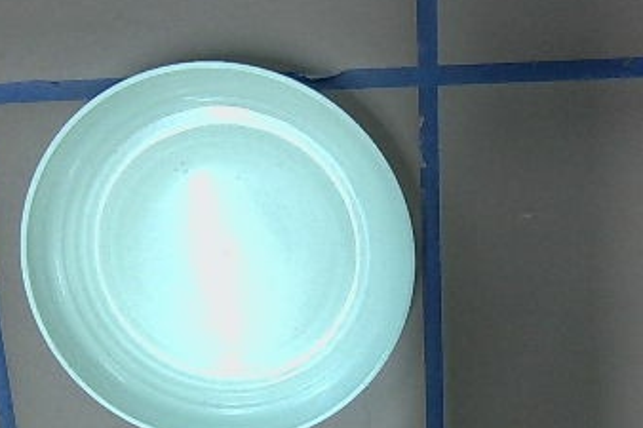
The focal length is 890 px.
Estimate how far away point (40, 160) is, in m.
0.46
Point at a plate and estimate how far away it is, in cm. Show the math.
Position in the image: (215, 233)
Opposite edges: (21, 253), (413, 253)
Size in pixels = 413 − 21 = 392 px
Actual size ≈ 19.7 cm
Depth = focal length × actual size / size in pixels = 890 × 19.7 / 392 = 44.7 cm
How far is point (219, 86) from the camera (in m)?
0.43
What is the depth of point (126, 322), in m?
0.47
